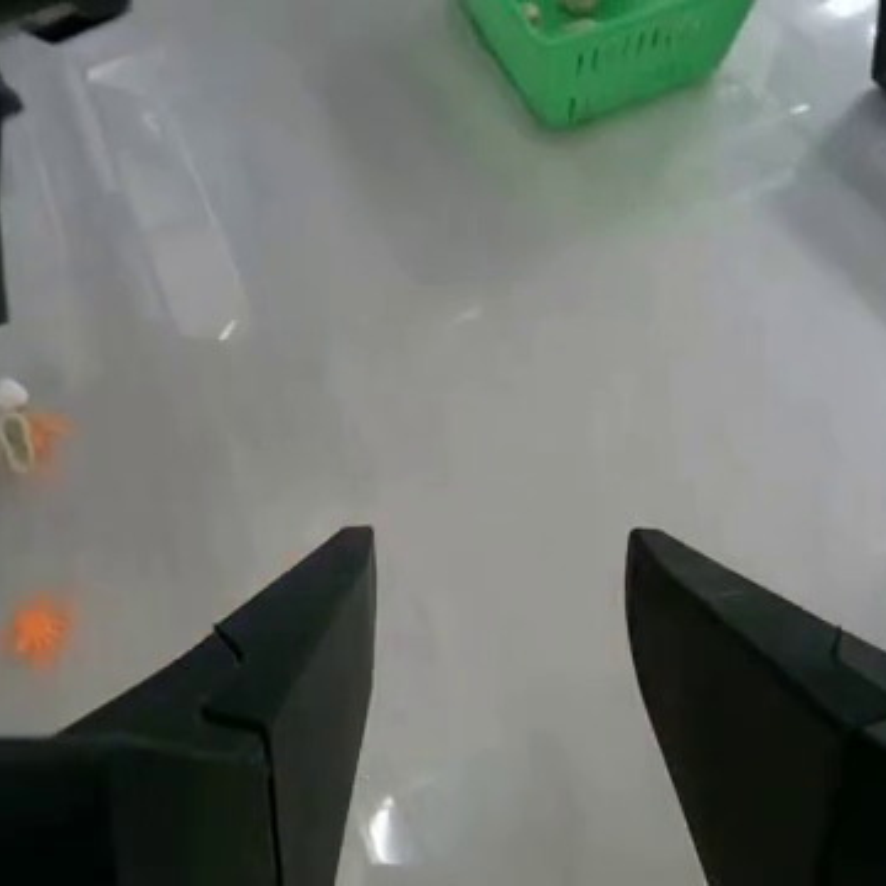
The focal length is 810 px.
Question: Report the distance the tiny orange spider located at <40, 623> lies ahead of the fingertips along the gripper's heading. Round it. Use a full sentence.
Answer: Along the tool axis, the tiny orange spider located at <40, 623> sits beyond the tool tip by 6 inches.

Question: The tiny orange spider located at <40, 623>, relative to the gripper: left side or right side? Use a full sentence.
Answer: Relative to my fingers, the tiny orange spider located at <40, 623> is on my left.

